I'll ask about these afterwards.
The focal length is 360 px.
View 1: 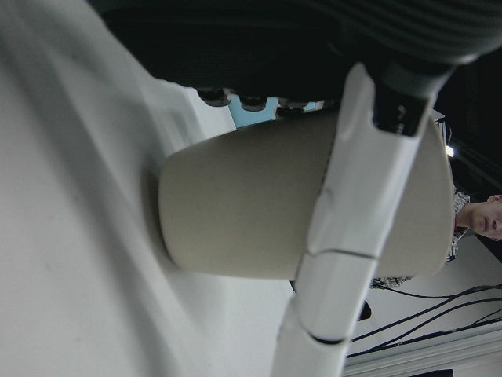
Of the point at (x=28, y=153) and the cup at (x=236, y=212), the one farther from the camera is the cup at (x=236, y=212).
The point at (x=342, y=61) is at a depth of 9.3 cm.
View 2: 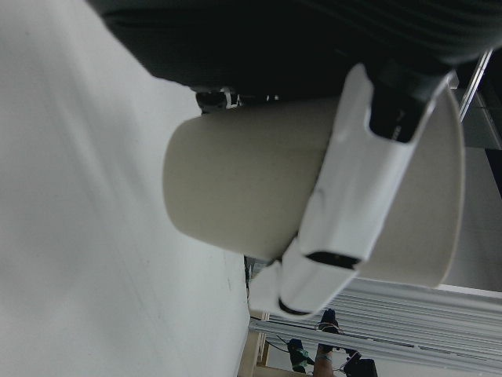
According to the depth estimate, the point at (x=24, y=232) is 22.1 cm from the camera.
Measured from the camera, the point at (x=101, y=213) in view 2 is 29.7 cm away.
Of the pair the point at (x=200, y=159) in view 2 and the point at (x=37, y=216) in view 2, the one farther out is the point at (x=37, y=216) in view 2.
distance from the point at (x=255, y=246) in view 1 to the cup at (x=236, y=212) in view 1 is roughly 1.3 cm
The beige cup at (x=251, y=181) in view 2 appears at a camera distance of 11.7 cm.
